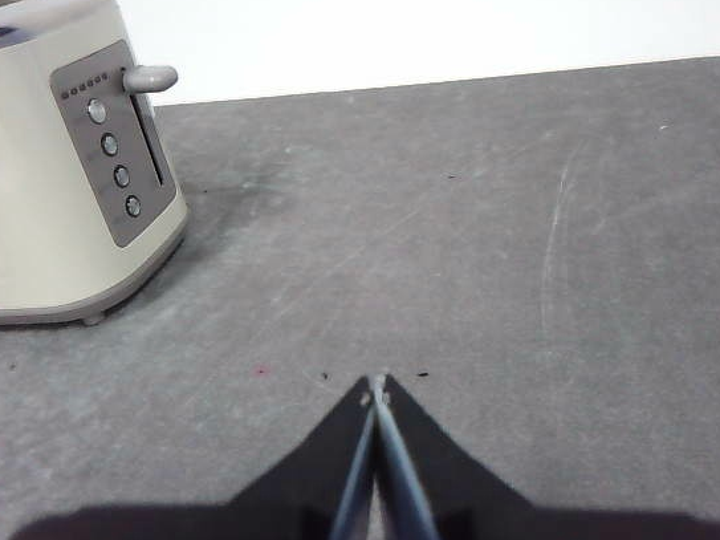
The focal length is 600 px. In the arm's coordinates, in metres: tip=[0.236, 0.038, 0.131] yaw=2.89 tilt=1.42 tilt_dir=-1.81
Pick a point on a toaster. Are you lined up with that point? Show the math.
Toaster: pixel (66, 207)
Going straight down, the gripper lands: below the picture
Gap right in the picture ≈ -0.180 m
Gap up in the picture ≈ 0.223 m
Picture right, in the arm's axes = (cos(yaw), sin(yaw)) = (cos(2.89), sin(2.89)) = (-0.969, 0.249)
Picture up, in the arm's axes = (-sin(yaw), cos(yaw)) = (-0.249, -0.969)
Move = gap right · picture right + gap up · picture up = -0.180 · (-0.969, 0.249) + 0.223 · (-0.249, -0.969) = (0.119, -0.261) m
New position = tip + move = (0.236, 0.038) + (0.119, -0.261) = (0.355, -0.223) m
Length of the move = √(0.119² + (-0.261)²) = 0.287 m
Lined up (within 0.02 m)? 0.287 ≥ 0.02, so no
